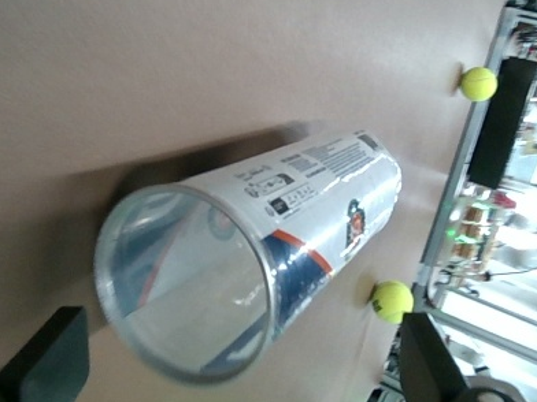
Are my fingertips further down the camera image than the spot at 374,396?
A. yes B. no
B
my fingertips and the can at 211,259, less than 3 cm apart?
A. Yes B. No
B
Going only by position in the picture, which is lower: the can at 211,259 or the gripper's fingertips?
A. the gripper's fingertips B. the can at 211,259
A
